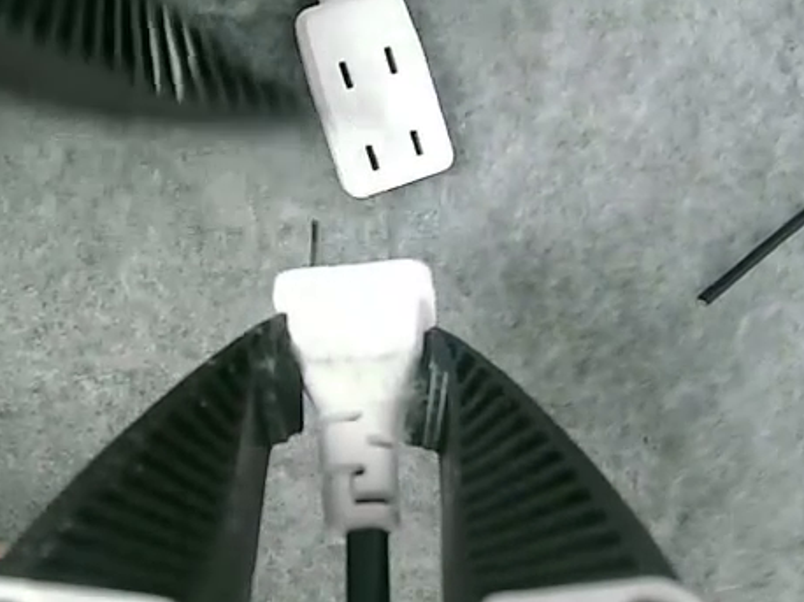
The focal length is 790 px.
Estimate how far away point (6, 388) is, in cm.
21.8
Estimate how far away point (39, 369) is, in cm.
21.8
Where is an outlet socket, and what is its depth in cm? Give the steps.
Pixel: (376, 95)
Opposite edges: (311, 96), (425, 59)
Span in pixels = √((425 − 311)² + (96 − 59)²) = 120 px
Physical span ≈ 3.0 cm
Depth = focal length × physical span ÷ span in pixels = 790 × 3.0 ÷ 120 = 19.8 cm
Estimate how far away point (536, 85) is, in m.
0.22
